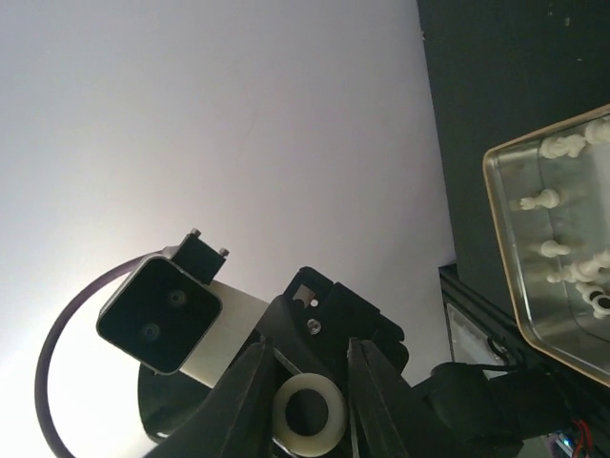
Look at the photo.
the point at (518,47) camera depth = 34.3 centimetres
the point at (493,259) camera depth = 48.3 centimetres
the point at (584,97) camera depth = 28.3 centimetres
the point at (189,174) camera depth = 63.6 centimetres
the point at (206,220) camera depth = 65.3 centimetres
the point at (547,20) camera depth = 30.1 centimetres
